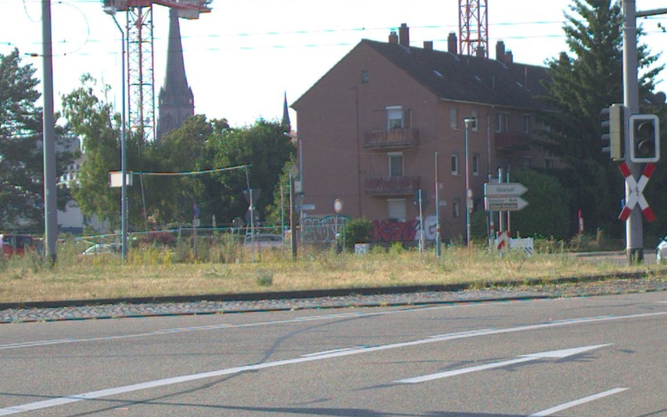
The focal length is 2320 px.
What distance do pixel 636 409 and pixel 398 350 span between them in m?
6.95

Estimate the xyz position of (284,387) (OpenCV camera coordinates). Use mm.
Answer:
(-410, 1504, 19613)

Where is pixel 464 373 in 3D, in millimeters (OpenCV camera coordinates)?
(1171, 1473, 20800)

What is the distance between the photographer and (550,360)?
881 inches

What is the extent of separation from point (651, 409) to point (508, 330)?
960 centimetres

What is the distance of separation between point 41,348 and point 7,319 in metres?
5.31

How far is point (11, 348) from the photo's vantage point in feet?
81.3

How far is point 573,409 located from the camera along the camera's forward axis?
1743 cm

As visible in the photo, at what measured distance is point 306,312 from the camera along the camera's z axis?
31224mm

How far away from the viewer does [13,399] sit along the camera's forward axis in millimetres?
18853

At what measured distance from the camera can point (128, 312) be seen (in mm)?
30823

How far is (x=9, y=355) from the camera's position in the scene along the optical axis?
78.3 feet

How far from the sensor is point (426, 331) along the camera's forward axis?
26.7m

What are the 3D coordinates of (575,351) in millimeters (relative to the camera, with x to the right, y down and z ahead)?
(2450, 1437, 23362)

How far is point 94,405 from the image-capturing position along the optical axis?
1833 centimetres
